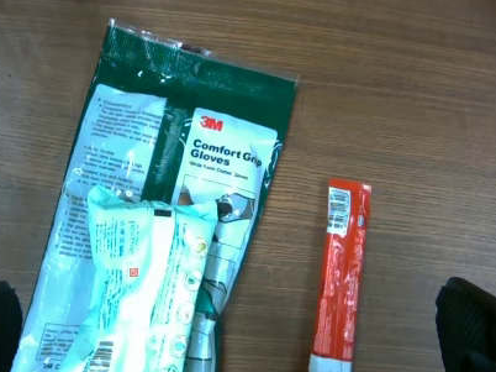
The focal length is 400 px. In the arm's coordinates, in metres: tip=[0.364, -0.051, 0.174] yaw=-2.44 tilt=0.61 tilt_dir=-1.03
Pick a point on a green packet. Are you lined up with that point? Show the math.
Green packet: at (183, 127)
Where the gripper would land if lowered vertically: (199, 252)
Offset right in the image ≈ -0.012 m
Offset up in the image ≈ 0.081 m
Image right, in the arm's axes = (cos(yaw), sin(yaw)) = (cos(-2.44), sin(-2.44)) = (-0.764, -0.645)
Image up, in the arm's axes = (-sin(yaw), cos(yaw)) = (0.645, -0.764)
Move = offset right × image right + offset up × image up = -0.012 × (-0.764, -0.645) + 0.081 × (0.645, -0.764) = (0.061, -0.054) m
Goal = tip + move = (0.364, -0.051) + (0.061, -0.054) = (0.425, -0.105) m
Length of the move = √(0.061² + (-0.054)²) = 0.081 m
Lined up (within 0.02 m)? 0.081 ≥ 0.02, so no
